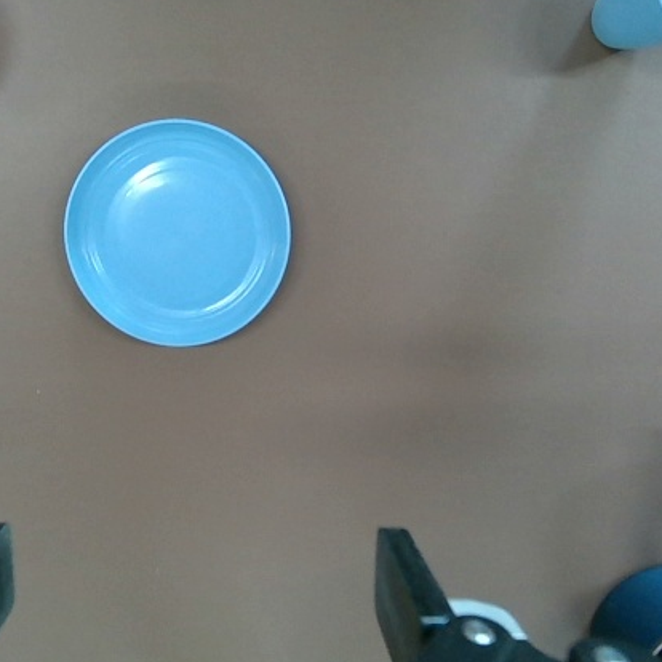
Q1. Is the blue plate at <176, 234> on the gripper's line, within 5 cm?
A1. no

Q2. How much does the wrist need to advance for the fingertips to be even with the blue plate at <176, 234> in centimeters?
A2. 41.4 cm

